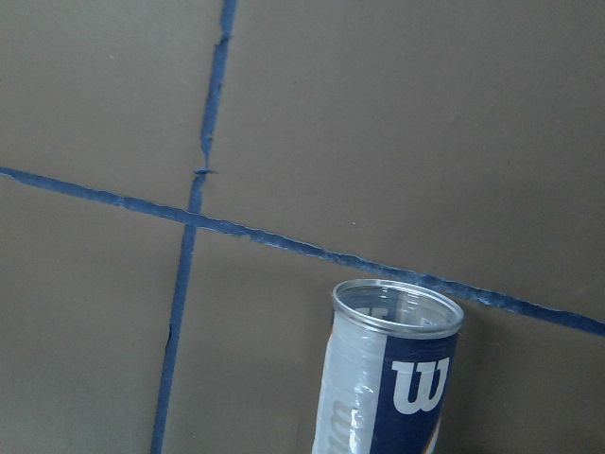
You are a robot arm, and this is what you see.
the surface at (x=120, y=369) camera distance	36.6 cm.
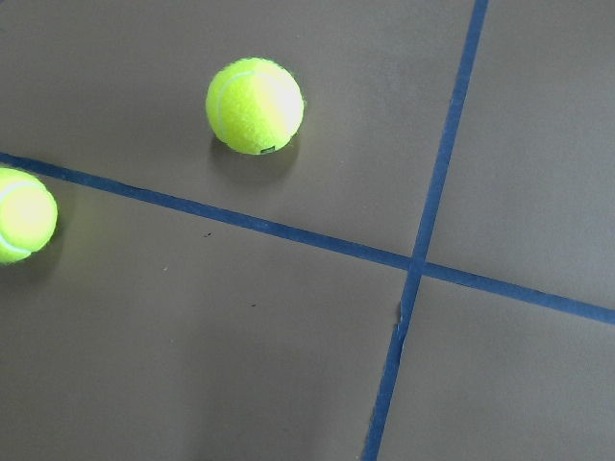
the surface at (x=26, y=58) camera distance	37.6 cm.
